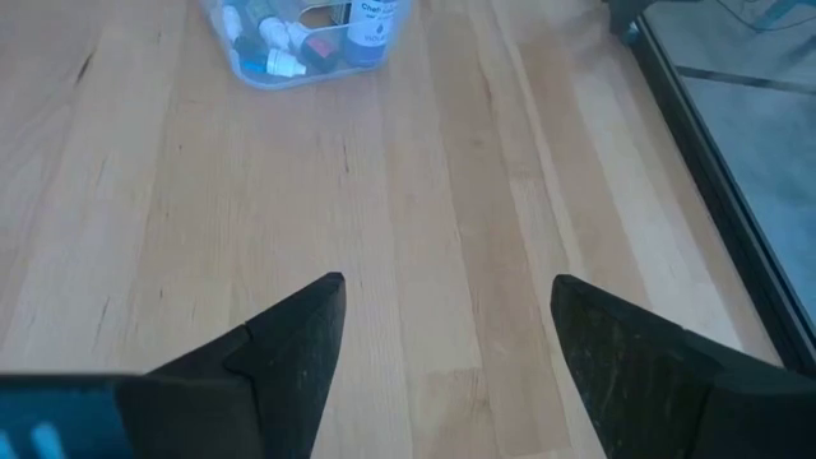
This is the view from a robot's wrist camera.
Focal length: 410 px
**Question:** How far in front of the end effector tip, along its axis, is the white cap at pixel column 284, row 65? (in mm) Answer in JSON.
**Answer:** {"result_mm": 208}

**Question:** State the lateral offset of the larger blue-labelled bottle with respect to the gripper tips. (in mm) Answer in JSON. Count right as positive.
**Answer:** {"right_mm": -32}

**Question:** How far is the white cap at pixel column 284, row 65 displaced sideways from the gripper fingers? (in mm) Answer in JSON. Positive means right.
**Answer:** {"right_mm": -96}

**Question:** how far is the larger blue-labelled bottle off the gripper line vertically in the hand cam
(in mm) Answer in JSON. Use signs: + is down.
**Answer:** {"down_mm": -88}

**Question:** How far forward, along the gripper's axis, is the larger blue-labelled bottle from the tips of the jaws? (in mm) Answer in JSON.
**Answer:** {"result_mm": 217}

